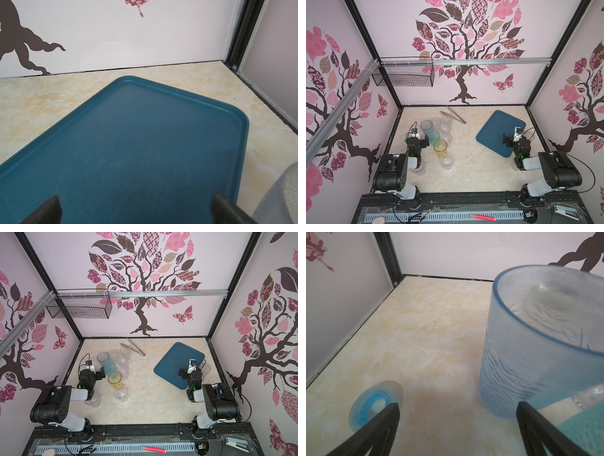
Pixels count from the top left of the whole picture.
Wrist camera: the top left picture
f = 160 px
> How far apart sideways are the gripper tips and the tray at (136, 137), and in what direction?
It's 4 mm right.
> So how far away from us is the tray at (136, 137) in this picture?
It's roughly 246 mm from the lens.
